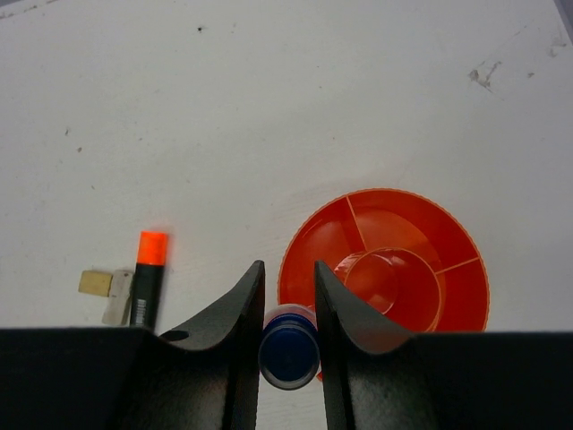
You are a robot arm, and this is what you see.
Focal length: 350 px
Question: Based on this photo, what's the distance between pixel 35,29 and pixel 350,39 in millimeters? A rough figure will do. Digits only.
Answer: 370

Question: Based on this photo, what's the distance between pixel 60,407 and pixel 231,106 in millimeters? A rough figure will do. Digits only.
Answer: 377

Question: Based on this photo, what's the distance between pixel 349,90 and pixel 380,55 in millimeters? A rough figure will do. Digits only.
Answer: 51

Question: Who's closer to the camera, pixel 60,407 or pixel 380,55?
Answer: pixel 60,407

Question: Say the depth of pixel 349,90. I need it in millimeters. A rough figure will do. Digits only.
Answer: 369

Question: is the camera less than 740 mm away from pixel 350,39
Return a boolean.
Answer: true

